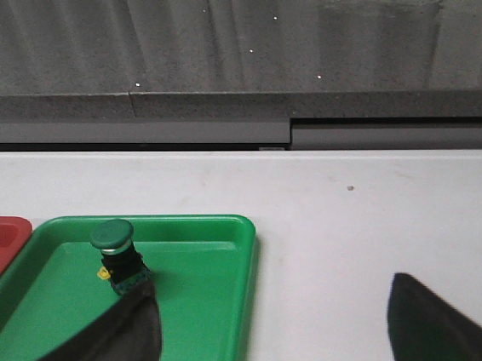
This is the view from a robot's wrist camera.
Do you know how wide the green button is? 3.7 cm
How far is the green tray near (199, 255) from the green button near (108, 236)? 11.1 cm
What is the distance between the camera and the green tray near (199, 255)? 46.5 cm
Could you figure out which of the green button and the red tray near (15, 229) is farther away? the red tray
